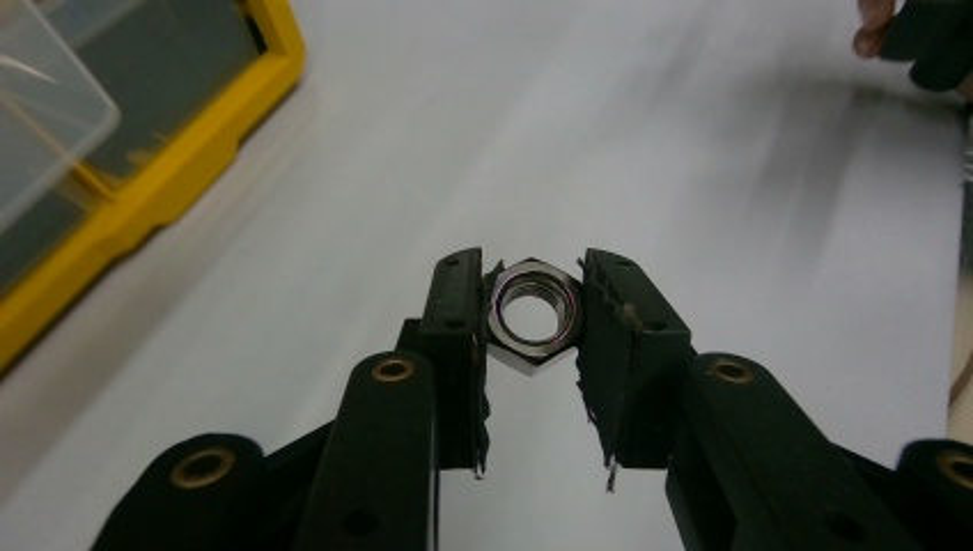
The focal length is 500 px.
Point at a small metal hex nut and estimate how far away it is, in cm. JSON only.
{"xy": [531, 278], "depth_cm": 9.7}
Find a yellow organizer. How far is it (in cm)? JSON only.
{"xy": [134, 205], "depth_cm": 23.7}
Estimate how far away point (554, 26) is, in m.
0.329
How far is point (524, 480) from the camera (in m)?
0.197
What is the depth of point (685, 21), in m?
0.327
